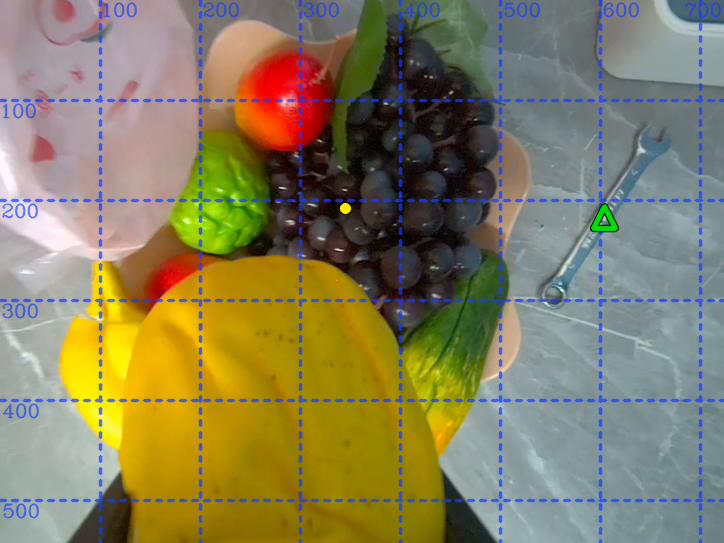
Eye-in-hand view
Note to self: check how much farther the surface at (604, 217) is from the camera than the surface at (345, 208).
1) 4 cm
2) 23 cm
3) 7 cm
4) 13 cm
3)
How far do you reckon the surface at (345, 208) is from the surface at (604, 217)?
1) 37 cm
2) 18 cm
2)
